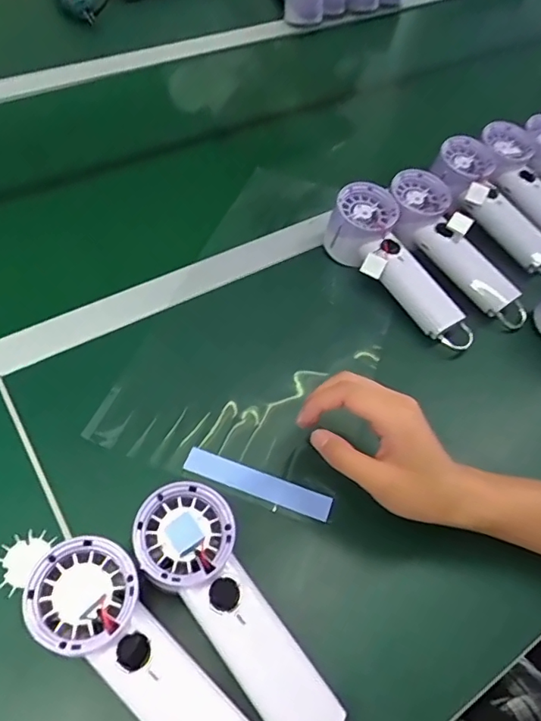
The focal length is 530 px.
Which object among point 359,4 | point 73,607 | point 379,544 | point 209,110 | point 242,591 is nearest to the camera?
point 73,607

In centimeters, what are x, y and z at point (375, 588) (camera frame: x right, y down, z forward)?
(7.7, 16.7, 39.1)

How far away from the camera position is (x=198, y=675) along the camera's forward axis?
1.052ft

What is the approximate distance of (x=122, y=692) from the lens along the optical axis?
308 mm

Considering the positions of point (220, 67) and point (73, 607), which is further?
point (220, 67)

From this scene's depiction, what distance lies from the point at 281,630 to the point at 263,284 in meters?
0.31

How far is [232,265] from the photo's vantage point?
1.812 ft

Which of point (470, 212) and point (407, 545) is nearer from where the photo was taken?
point (407, 545)

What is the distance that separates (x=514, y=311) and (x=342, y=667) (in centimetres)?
37.1

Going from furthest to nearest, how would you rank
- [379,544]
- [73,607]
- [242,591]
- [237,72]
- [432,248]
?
[237,72] → [432,248] → [379,544] → [242,591] → [73,607]

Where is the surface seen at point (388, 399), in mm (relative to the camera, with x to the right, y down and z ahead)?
(81, 27, 366)

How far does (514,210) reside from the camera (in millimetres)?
589

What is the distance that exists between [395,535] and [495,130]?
0.47m

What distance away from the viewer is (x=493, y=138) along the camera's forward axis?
2.026ft

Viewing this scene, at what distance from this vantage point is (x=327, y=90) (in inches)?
44.29

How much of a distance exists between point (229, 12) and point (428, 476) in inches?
41.24

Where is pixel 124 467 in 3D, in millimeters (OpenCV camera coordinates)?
(-114, 84, 419)

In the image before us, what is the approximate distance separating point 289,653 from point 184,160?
0.62 m

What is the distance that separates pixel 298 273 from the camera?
1.760 feet

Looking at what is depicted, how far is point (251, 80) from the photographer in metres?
1.17

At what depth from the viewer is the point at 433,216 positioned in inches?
21.18

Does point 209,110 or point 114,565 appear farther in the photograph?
point 209,110

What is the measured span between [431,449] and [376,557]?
10.2cm
